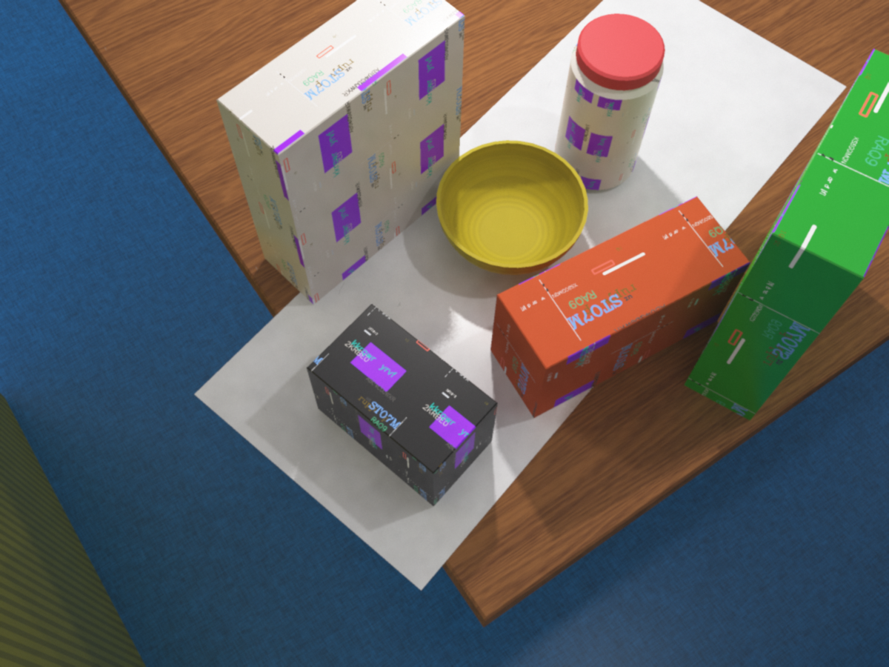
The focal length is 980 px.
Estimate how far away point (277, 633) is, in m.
1.567
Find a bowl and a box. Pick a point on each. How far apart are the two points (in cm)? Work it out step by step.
Bowl: at (511, 207), depth ≈ 83.1 cm
Box: at (348, 135), depth ≈ 65.9 cm
Offset across the image ≈ 12.4 cm
Depth offset = 83.1 - 65.9 = 17.2 cm
Straight-line distance = sqrt(offset across the image^2 + depth offset^2) = sqrt(12.4^2 + 17.2^2) = 21.2 cm
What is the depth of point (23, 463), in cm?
155.0
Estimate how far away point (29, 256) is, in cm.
186.9
